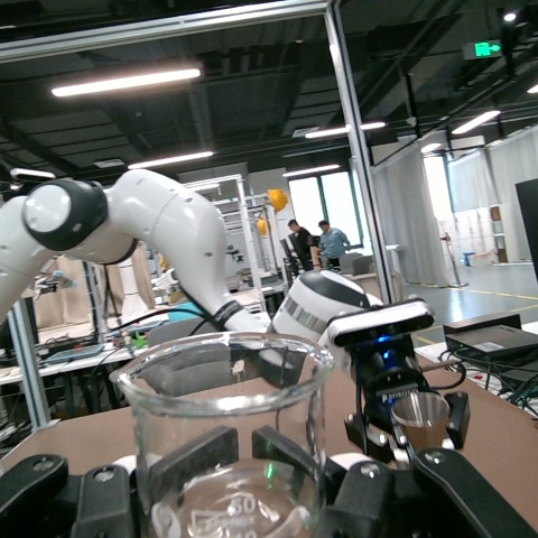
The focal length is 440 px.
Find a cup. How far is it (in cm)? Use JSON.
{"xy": [228, 406], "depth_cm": 9.1}
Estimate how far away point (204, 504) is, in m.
0.090
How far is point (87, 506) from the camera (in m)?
0.099
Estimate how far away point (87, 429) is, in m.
1.227
